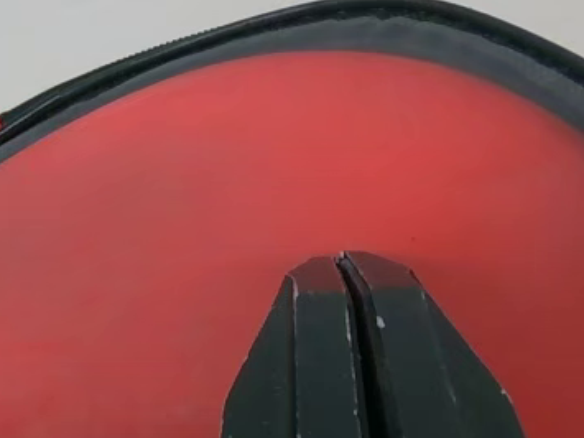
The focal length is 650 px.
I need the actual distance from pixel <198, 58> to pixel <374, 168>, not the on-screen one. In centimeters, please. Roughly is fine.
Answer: 6
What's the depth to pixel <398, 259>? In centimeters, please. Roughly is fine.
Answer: 11
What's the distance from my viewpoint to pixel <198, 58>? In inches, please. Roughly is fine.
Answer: 6
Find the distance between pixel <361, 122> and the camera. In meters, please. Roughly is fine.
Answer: 0.13
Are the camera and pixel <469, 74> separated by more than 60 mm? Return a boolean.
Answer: true
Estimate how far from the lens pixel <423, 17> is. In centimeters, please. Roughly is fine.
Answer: 15
